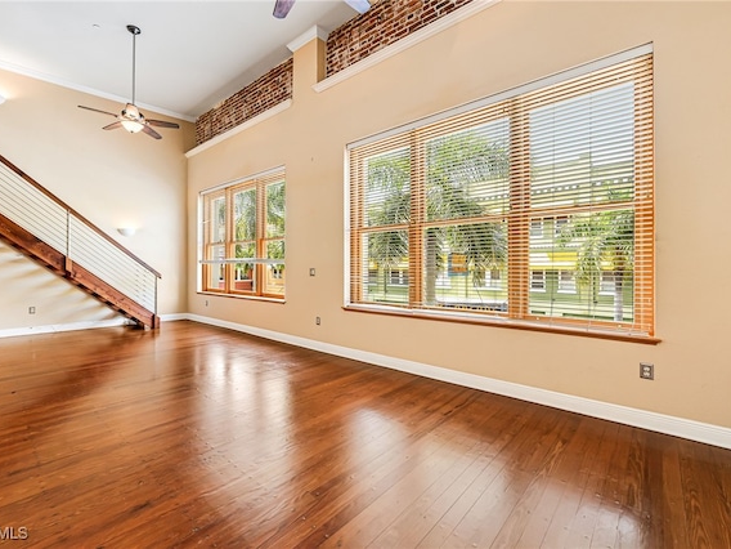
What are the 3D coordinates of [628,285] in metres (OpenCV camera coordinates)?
(1.97, 0.08, 2.76)

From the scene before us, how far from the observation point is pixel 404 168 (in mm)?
4053

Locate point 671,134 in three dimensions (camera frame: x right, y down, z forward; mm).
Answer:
(2099, -961, 2543)

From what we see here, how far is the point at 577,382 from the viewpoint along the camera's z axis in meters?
2.88

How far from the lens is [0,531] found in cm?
144

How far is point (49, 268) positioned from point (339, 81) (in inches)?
210

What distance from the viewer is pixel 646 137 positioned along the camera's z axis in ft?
8.71

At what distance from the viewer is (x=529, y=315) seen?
319cm

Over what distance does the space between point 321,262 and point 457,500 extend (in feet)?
11.4

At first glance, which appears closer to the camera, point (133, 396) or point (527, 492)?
point (527, 492)

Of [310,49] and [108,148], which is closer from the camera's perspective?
[310,49]

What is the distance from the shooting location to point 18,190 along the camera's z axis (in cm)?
543

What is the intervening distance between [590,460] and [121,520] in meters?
2.49

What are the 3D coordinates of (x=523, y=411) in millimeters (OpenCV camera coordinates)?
(1245, 1089, 2880)

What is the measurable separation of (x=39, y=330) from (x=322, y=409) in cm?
586

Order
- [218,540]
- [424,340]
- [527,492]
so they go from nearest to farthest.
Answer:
[218,540], [527,492], [424,340]

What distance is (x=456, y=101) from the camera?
352 centimetres

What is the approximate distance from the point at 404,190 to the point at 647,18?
230 cm

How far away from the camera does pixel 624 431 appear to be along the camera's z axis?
2581 mm

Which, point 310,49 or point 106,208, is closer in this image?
point 310,49

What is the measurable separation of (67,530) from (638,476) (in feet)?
9.23

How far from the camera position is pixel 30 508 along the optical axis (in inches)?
62.7

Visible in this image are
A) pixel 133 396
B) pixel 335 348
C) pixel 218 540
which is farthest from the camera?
pixel 335 348
